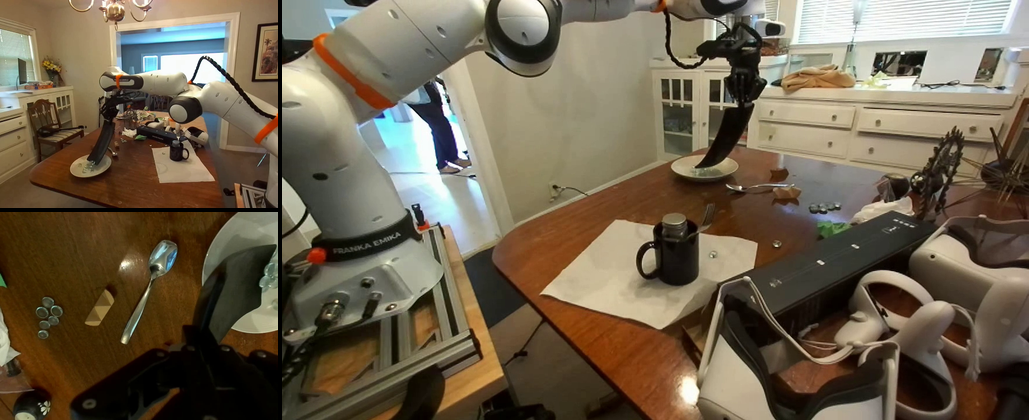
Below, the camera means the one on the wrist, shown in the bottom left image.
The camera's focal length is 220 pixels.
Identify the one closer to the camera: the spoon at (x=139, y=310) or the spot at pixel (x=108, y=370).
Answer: The spoon at (x=139, y=310).
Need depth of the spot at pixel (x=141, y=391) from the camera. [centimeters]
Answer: Roughly 10.4 centimeters.
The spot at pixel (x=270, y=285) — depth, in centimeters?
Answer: Roughly 35.5 centimeters.
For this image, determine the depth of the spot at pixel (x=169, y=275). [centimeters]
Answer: Roughly 36.8 centimeters.
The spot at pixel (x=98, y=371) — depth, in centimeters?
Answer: Roughly 46.3 centimeters.
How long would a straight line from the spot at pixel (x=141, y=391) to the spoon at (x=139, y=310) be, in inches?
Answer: Roughly 11.4 inches.
